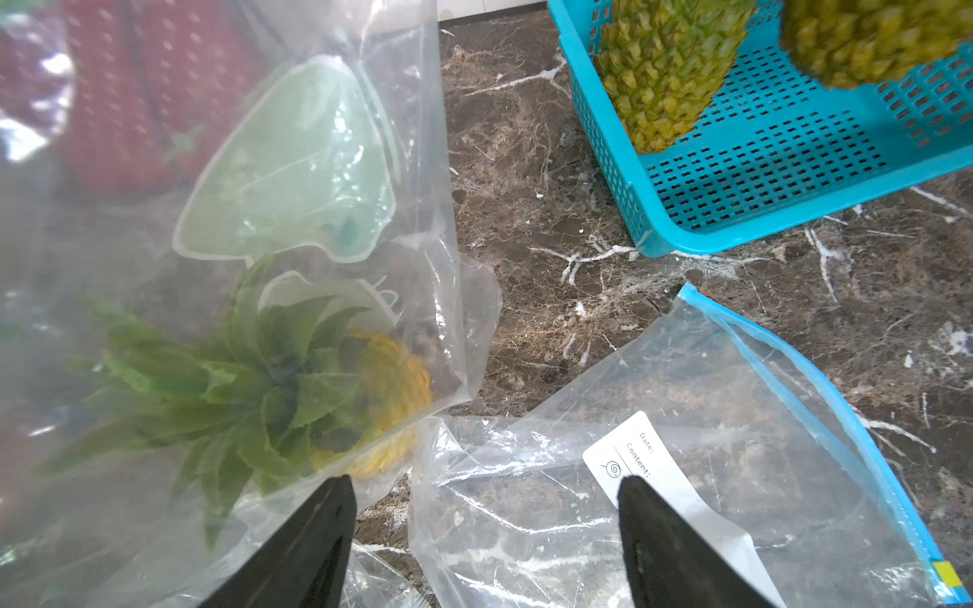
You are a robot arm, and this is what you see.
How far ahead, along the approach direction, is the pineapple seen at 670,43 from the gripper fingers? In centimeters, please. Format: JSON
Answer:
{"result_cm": 24.3}
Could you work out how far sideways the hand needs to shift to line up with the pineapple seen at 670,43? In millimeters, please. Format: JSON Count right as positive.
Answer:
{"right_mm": 140}
